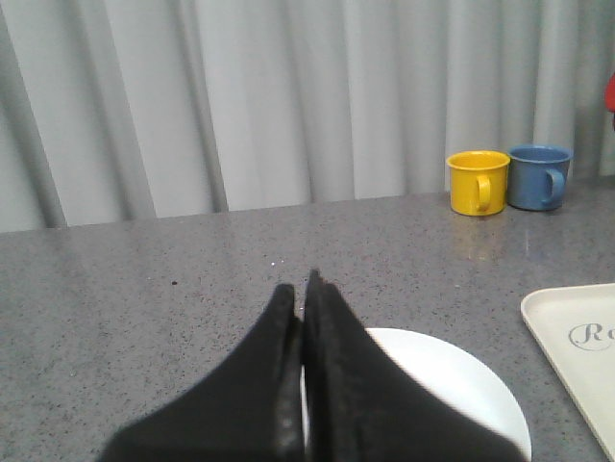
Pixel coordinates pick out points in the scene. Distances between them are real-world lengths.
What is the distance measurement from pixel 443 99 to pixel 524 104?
0.368 feet

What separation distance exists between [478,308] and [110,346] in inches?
13.44

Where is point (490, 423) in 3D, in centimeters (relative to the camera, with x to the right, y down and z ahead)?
(11.8, 13.8, 30.8)

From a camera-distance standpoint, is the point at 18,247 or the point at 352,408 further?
the point at 18,247

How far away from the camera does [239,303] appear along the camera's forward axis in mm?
482

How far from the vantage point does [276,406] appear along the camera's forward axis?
0.216 feet

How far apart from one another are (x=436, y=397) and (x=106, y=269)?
592mm

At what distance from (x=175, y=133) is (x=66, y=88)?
15.6 centimetres

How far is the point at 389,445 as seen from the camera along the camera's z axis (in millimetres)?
57

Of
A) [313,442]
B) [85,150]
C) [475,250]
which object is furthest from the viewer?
[85,150]

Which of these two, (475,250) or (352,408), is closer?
(352,408)

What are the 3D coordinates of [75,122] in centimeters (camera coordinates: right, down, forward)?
(-33.3, -12.4, 67.9)

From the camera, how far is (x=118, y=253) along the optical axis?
0.633 meters

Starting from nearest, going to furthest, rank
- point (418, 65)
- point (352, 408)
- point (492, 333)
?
point (352, 408) < point (492, 333) < point (418, 65)

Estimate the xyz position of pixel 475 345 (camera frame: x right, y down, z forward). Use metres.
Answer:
(0.136, 0.110, 0.386)

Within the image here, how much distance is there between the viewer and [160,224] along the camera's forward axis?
715 millimetres

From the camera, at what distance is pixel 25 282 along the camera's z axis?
1.925ft

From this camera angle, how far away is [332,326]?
0.306 feet

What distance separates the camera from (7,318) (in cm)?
51.4

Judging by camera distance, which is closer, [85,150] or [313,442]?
[313,442]

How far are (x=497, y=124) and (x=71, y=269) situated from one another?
0.606 m

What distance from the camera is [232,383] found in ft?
0.238

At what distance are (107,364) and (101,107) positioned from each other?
1.341ft
